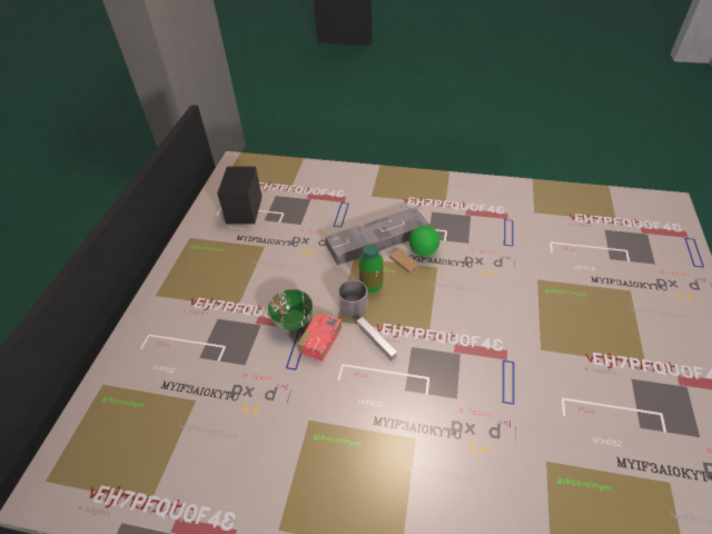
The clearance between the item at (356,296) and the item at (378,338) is 1.7 cm.
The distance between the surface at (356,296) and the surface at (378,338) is 12.3 cm.
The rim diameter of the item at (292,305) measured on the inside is 8.5 cm.
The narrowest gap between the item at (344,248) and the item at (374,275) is 5.4 cm.
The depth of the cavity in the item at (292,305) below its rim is 4.2 cm.
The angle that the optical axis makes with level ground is 47°.
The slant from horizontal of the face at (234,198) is 87°.
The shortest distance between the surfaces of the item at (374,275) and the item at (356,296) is 1.7 cm.
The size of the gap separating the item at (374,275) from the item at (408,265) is 5.3 cm.
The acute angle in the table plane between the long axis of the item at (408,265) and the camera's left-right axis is 50°.
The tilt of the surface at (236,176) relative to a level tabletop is 0°.
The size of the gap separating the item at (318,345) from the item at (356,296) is 3.1 cm.
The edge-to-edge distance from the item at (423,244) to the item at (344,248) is 1.1 cm.
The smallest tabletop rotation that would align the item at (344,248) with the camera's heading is 68°.
